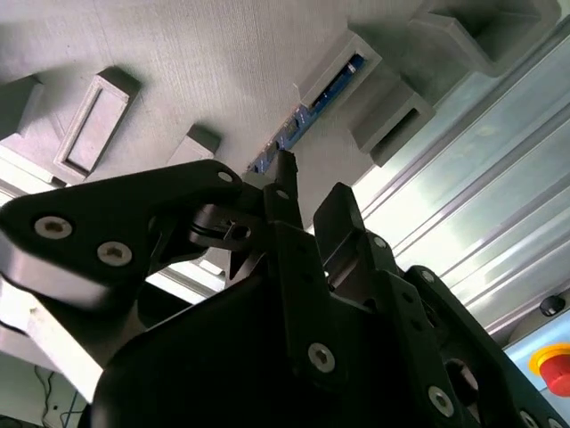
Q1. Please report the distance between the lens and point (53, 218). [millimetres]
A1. I'd estimate 71 millimetres.

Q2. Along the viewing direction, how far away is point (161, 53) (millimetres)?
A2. Close to 161 millimetres.

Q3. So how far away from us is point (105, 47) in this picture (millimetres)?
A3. Point (105, 47) sits about 160 millimetres away.

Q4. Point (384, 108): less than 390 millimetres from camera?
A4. yes

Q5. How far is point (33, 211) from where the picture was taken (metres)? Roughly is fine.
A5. The depth is 0.07 metres.

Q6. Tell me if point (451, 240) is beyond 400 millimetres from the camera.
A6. no

